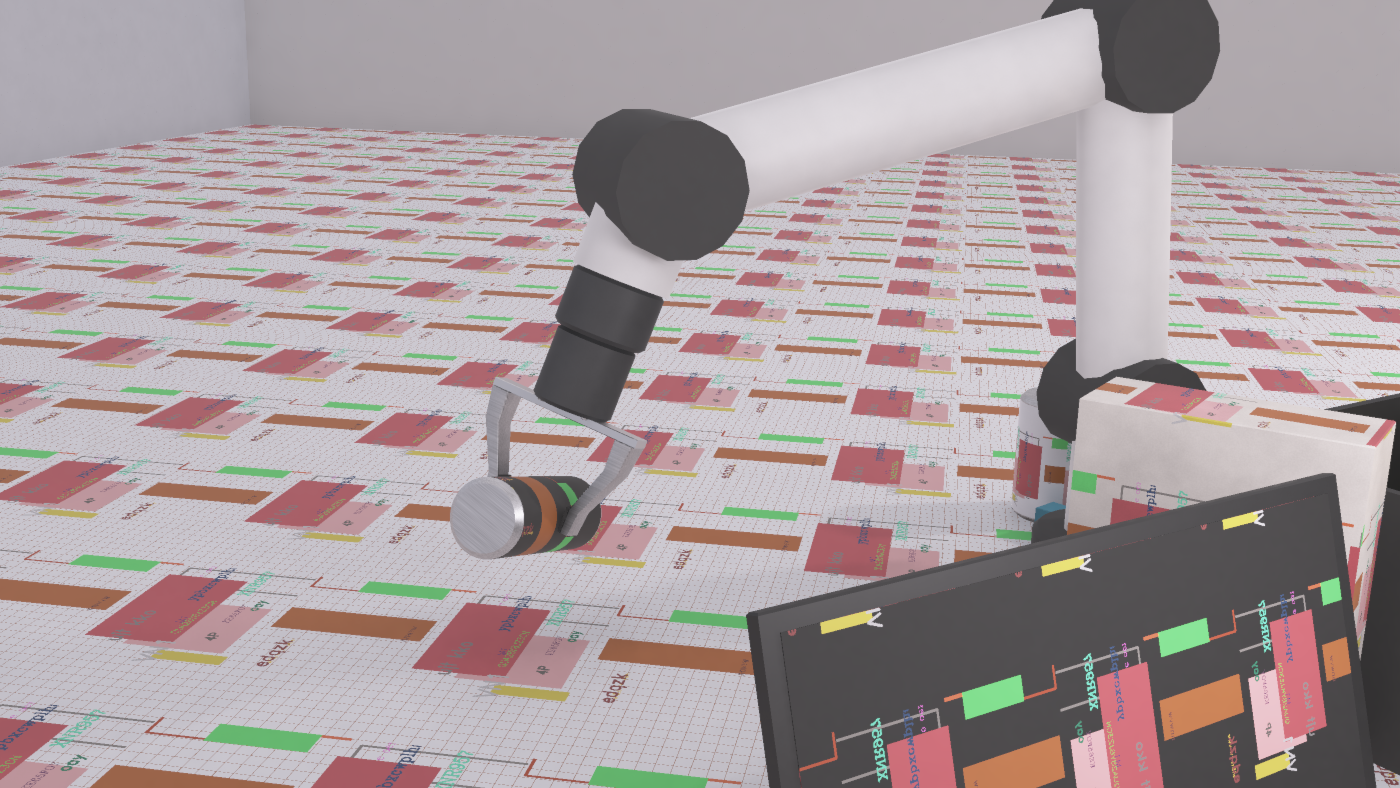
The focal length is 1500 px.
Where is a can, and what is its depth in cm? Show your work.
Location: (518, 515)
Opposite edges: (524, 476), (526, 554)
Apparent size = √((526 − 524)² + (554 − 476)²) = 78 px
Physical size ≈ 5.1 cm
Distance from the camera = focal length × physical size ÷ apparent size = 1500 × 5.1 ÷ 78 = 98.1 cm
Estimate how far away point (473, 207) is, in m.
3.141
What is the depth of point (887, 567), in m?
1.212
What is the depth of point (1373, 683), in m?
0.910
